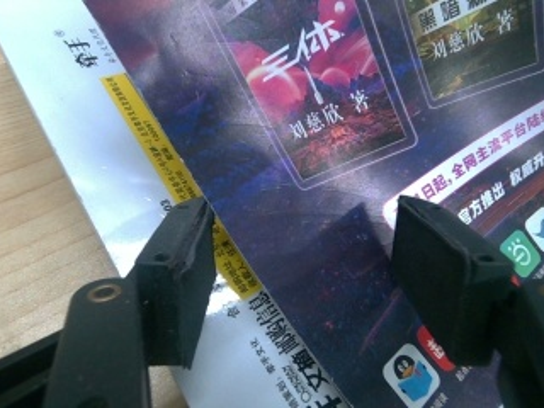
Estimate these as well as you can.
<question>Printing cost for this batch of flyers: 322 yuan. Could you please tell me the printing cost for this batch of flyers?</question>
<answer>322 yuan</answer>
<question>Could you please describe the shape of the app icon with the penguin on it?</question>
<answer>A square with rounded corners</answer>
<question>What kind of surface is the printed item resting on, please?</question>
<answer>A light wooden surface</answer>
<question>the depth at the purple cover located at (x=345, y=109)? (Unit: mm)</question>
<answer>96 mm</answer>
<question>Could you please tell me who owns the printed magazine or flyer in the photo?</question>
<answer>Sorry, the photo doesn't show who owns it.</answer>
